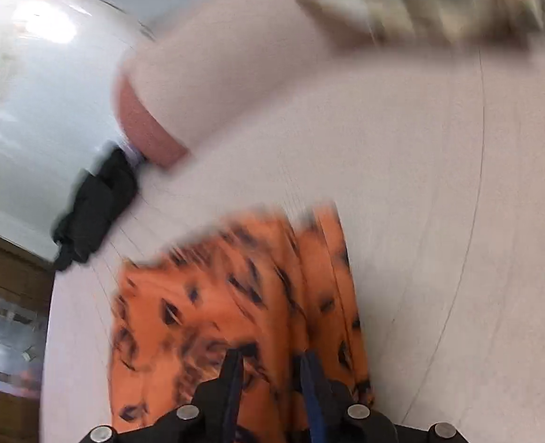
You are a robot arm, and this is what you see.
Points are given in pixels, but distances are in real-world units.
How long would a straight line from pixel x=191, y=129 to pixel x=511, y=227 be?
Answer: 50.9 centimetres
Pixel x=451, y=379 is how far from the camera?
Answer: 12.8 centimetres
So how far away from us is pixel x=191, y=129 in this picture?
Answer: 51.3 centimetres
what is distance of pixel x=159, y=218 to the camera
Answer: 43.1 centimetres
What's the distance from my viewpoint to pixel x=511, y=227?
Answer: 14.9 centimetres
